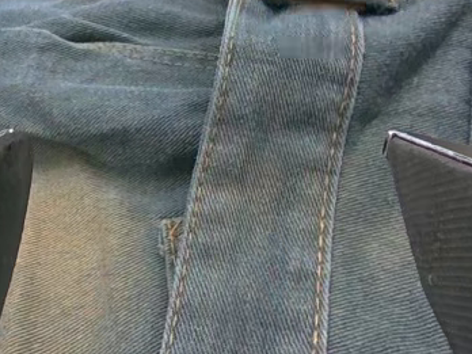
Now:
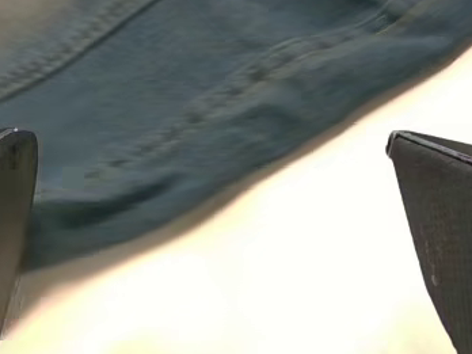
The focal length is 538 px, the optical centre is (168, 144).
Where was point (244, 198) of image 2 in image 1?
out of view
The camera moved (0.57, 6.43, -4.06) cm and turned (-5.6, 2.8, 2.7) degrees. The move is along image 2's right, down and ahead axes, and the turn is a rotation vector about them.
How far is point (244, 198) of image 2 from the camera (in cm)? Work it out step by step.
Same point in image 1: out of view, so can't triangulate
Depth ≈ 16.7 cm
